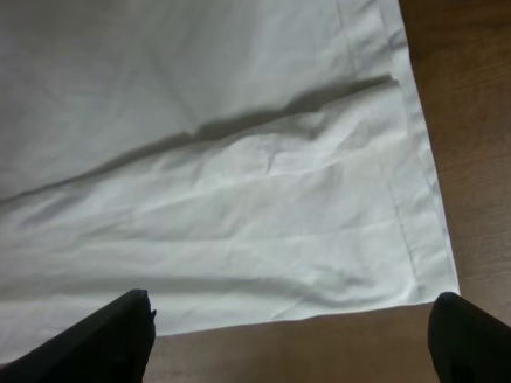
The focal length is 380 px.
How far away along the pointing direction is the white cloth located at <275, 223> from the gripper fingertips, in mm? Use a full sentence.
For the fingertips to be even with the white cloth located at <275, 223>, the arm must advance 163 mm.
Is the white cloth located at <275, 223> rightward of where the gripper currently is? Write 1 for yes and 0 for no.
0
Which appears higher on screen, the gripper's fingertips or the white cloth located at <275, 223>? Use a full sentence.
The white cloth located at <275, 223> is higher in the photo.
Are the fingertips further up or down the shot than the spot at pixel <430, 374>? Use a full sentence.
The fingertips are further up in the shot.
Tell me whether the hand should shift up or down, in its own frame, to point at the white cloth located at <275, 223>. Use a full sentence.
For pointing at the white cloth located at <275, 223>, the required vertical shift in the tool frame is down.
